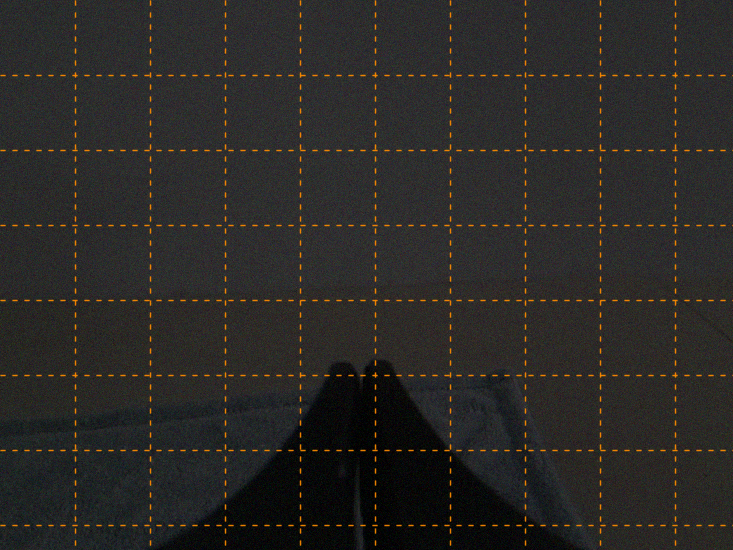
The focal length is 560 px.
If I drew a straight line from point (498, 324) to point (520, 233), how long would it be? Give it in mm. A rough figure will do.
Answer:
Approximately 141 mm.
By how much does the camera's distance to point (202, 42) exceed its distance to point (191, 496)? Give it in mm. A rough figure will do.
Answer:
My estimate is 215 mm.
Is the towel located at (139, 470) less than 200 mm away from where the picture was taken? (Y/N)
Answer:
N
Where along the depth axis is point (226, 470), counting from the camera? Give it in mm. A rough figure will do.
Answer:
The depth is 420 mm.
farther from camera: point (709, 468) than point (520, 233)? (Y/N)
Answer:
N
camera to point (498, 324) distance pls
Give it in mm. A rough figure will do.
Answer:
About 619 mm.
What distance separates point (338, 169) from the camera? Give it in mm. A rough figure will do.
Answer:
Estimated at 671 mm.
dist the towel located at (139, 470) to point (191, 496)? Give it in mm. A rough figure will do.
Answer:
Around 55 mm.
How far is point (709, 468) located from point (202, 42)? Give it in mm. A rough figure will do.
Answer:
approx 603 mm
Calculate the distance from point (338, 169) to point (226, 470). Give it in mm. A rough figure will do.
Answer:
Estimated: 368 mm.
